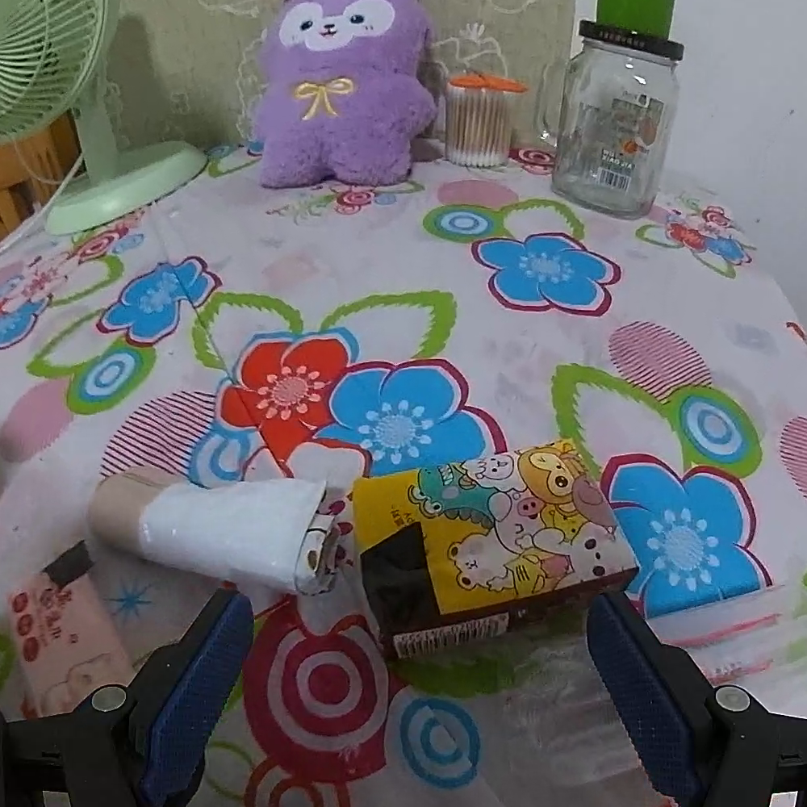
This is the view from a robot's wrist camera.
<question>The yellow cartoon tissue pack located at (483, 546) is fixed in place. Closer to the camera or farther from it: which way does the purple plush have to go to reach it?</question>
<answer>Closer.</answer>
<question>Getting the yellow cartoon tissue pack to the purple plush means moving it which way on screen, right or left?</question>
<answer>Left.</answer>
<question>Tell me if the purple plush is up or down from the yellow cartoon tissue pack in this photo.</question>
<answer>Up.</answer>
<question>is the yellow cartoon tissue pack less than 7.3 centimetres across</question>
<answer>Yes.</answer>
